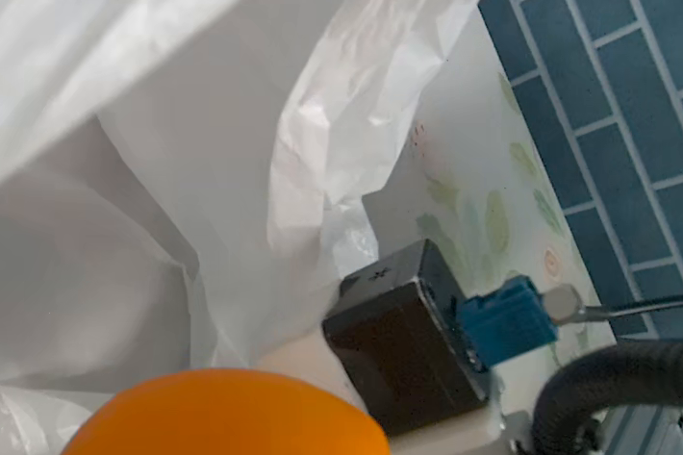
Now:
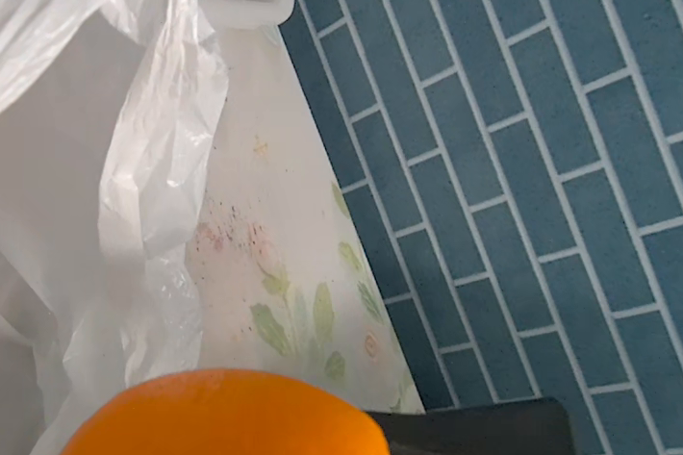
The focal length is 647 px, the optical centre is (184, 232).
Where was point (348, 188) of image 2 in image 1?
[517, 80]
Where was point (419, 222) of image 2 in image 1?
[606, 116]
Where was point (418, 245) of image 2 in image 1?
[604, 144]
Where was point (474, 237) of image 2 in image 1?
out of view
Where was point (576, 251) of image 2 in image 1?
out of view
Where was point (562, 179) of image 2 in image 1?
out of view
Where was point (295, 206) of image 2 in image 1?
[458, 102]
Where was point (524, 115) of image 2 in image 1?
out of view
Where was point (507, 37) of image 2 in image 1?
out of view
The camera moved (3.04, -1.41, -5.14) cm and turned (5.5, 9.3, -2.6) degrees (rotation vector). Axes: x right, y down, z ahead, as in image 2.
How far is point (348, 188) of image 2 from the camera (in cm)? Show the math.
Match in image 1: (517, 80)
Lens distortion: small, but non-square pixels can throw off triangulation
Depth by eye ≈ 72.1 cm
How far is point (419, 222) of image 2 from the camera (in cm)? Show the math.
Match in image 1: (606, 116)
Lens distortion: small
With the camera's turn undone = (606, 116) rotated by (-5.5, -9.3, 2.6) degrees = (469, 201)
Shift in x = 469 - 419 = 50 px
Pixels from centre = 469 - 184 = 285 px
Depth = (focal length · move right - pixels from centre · move ahead) / shift = (647 · 3.04 - 285 · (-5.14)) / 50 = (1966.88 - (-1464.9)) / 50 = 3431.78 / 50 = 68.6 cm
